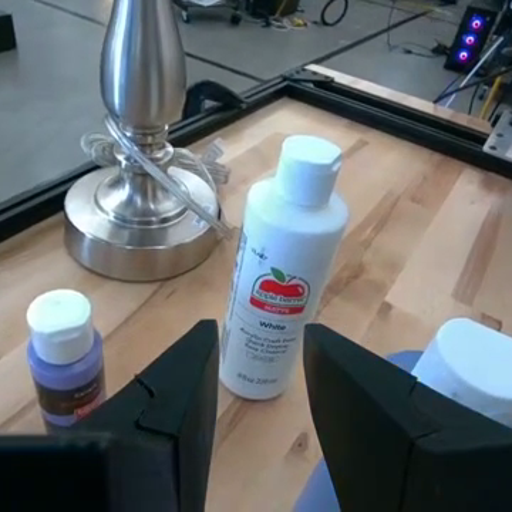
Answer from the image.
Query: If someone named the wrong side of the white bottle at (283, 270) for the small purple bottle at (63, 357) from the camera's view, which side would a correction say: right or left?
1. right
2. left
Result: 2. left
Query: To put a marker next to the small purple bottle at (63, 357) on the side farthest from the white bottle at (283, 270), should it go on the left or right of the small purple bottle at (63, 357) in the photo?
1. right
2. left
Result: 2. left
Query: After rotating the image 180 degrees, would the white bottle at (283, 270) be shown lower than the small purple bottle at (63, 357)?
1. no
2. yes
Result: 2. yes
